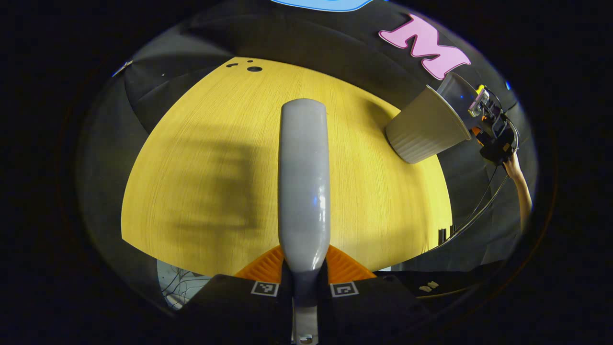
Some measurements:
The estimated depth of the woodgrain table @ x=201, y=158 from the camera is 0.22 meters.
Subtracting the depth of the glossy broom handle @ x=304, y=182 from that of the spot at pixel x=273, y=191 gives 0.14 meters.
Measured from the camera, the spot at pixel x=362, y=131 is 0.41 meters away.
Of the spot at pixel x=198, y=153 and the spot at pixel x=322, y=70, the more remote from the camera is the spot at pixel x=322, y=70.
The spot at pixel x=364, y=233 sits 0.28 meters from the camera.
The spot at pixel x=282, y=78 and the woodgrain table @ x=201, y=158 sit about 0.38 meters from each other.
